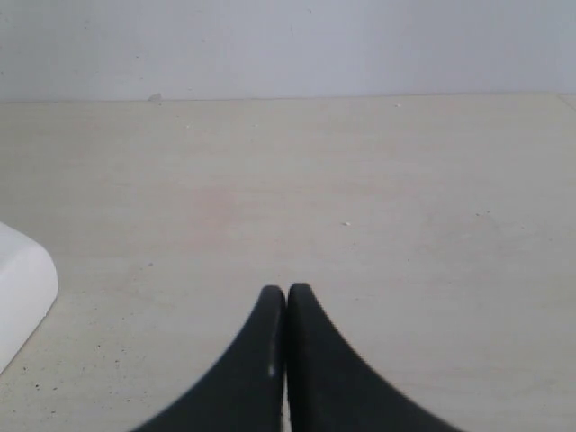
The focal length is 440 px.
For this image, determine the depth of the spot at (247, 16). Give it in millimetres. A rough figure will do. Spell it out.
six hundred fifteen millimetres

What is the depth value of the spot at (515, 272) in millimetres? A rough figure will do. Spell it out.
three hundred seventy-three millimetres

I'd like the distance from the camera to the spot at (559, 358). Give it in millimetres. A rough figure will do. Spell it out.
three hundred six millimetres

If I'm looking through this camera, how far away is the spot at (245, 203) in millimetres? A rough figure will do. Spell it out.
four hundred sixty-three millimetres

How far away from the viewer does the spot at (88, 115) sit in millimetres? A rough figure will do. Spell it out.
six hundred fifty-one millimetres

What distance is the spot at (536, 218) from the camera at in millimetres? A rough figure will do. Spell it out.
four hundred thirty-two millimetres

